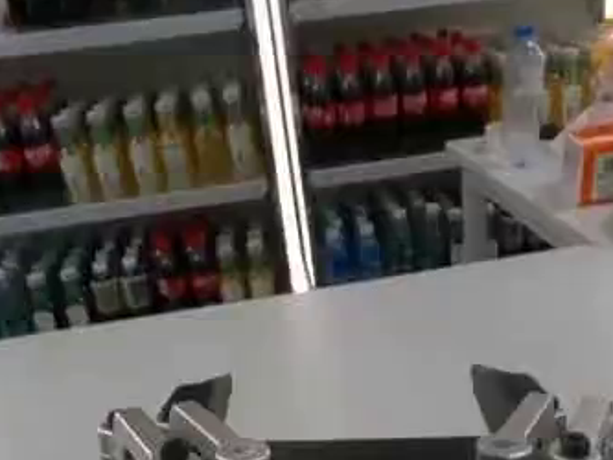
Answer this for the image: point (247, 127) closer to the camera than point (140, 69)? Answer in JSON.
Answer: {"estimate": true}
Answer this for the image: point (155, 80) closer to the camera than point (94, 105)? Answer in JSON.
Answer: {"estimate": false}
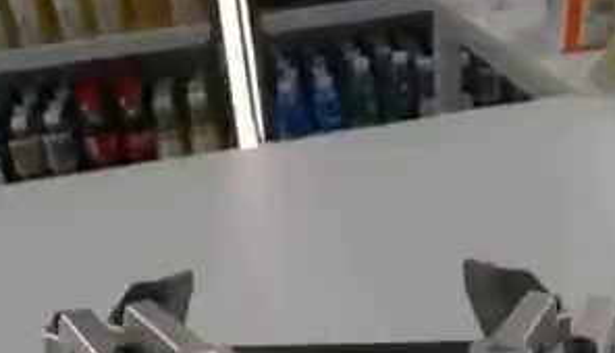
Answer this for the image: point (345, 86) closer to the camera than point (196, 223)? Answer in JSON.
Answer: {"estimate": false}
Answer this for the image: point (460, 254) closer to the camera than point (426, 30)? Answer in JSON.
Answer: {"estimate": true}
